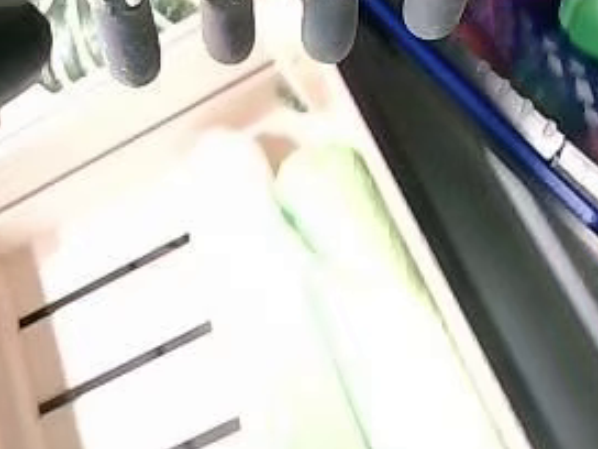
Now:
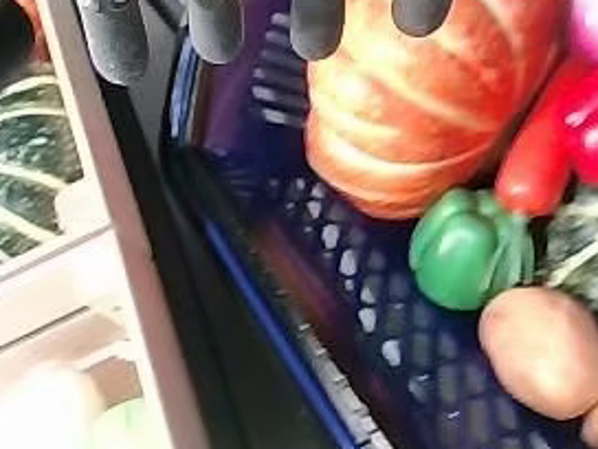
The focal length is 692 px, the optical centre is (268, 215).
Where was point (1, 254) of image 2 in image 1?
[169, 24]
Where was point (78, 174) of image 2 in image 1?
out of view
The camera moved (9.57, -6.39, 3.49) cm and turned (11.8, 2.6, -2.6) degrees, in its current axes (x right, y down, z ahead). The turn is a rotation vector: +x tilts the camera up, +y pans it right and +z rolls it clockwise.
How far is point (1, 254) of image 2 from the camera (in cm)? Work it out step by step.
Match in image 1: (169, 24)
Lens distortion: small
Corrected for the turn = (169, 24) rotated by (-11.8, -2.6, 2.6) degrees = (146, 165)
Shift in x = 146 - 1 = 145 px
Pixels from centre = 146 - 268 = -122 px
Depth = (focal length * move right - pixels from centre * move ahead) / shift = (692 * 9.57 - (-122) * 3.49) / 145 = (6622.44 - (-425.78)) / 145 = 7048.22 / 145 = 48.6 cm
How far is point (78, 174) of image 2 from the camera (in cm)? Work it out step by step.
Match in image 1: out of view, so can't triangulate
Depth ~ 49.9 cm
